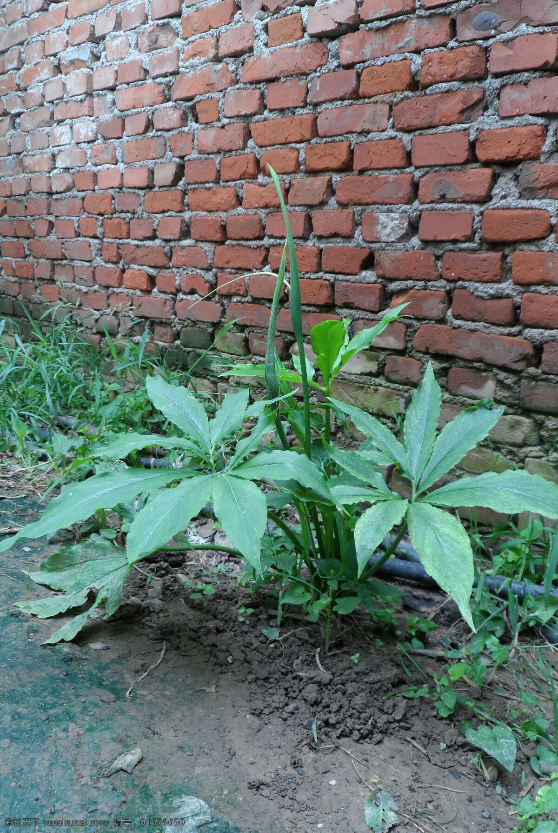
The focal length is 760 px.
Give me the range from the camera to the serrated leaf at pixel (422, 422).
about 1.09 meters
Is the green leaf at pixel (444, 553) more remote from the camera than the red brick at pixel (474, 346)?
no
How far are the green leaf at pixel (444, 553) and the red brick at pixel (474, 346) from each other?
about 0.62 meters
